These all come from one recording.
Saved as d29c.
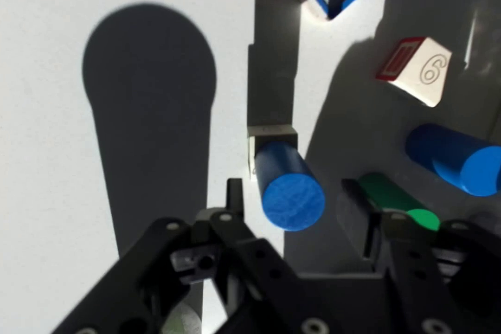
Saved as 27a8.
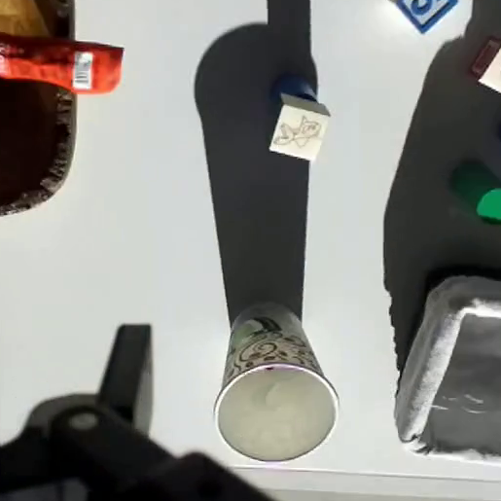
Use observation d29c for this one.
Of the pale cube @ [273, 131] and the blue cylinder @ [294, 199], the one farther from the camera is the pale cube.
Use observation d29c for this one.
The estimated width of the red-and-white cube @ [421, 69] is 3.4 centimetres.
